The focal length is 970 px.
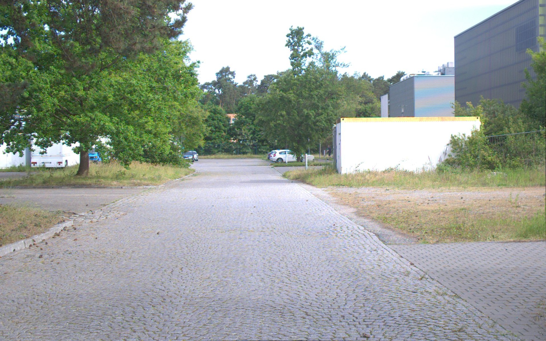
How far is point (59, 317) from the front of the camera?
893 cm

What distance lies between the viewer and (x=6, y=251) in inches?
562

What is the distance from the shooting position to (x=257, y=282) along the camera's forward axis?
10.9 metres

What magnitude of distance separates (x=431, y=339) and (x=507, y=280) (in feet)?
12.4

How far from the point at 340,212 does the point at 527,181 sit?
15.5 m

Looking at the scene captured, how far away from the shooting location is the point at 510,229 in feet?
57.8

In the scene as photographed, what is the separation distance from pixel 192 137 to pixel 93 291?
63594 millimetres

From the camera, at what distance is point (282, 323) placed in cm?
862

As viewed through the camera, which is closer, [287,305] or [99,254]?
[287,305]

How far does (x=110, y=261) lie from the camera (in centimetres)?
1355

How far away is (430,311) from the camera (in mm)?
9154

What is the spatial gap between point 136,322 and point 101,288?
2.20 metres

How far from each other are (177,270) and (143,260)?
139 centimetres

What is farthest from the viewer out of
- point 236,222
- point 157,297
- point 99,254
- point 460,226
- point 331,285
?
point 236,222

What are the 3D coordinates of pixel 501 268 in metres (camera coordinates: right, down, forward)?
(2.92, 1.27, 12.35)

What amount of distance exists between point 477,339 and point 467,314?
3.71 feet

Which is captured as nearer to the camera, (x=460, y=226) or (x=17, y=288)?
(x=17, y=288)

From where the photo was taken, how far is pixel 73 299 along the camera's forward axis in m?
9.94

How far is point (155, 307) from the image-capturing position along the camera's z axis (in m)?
9.33

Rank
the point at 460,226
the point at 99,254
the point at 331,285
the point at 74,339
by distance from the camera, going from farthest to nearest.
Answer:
1. the point at 460,226
2. the point at 99,254
3. the point at 331,285
4. the point at 74,339

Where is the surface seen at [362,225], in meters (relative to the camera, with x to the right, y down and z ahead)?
(1.80, 1.14, 19.18)

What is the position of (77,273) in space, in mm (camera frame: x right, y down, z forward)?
(-2402, 1314, 12071)

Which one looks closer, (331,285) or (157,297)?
(157,297)
